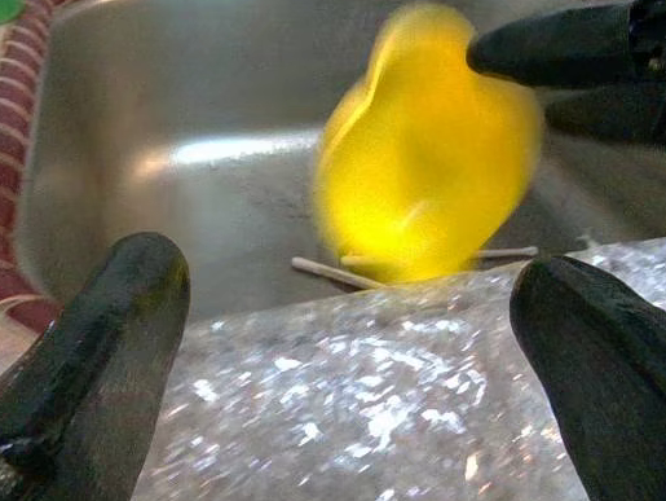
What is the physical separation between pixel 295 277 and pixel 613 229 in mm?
249

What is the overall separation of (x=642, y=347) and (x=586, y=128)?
161mm

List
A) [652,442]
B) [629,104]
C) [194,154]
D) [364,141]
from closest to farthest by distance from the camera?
[652,442], [629,104], [364,141], [194,154]

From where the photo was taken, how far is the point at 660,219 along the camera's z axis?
0.380m

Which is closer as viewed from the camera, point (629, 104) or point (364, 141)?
point (629, 104)

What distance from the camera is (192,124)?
0.417 meters

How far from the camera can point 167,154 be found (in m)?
0.407

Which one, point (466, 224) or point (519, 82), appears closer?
point (519, 82)

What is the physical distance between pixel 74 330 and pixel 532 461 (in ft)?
0.289

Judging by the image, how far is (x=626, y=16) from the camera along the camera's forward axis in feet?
0.552

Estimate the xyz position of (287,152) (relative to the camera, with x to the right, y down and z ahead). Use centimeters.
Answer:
(-4.1, -8.7, 45.7)

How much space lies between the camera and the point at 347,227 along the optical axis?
28.5 cm

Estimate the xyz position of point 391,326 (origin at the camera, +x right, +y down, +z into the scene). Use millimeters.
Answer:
(13, 18, 123)

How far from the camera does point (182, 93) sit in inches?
15.71

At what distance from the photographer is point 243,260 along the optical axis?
379mm

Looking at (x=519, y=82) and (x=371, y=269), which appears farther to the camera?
(x=371, y=269)

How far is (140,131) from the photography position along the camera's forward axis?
383 mm

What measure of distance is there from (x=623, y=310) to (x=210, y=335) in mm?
81

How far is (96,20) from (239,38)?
105 millimetres

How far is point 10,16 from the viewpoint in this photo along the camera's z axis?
0.266 metres

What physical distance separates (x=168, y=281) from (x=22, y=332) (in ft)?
0.238

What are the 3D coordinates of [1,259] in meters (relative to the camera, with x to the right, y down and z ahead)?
(-0.103, 0.003, 0.156)

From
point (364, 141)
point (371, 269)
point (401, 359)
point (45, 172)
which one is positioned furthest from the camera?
point (371, 269)
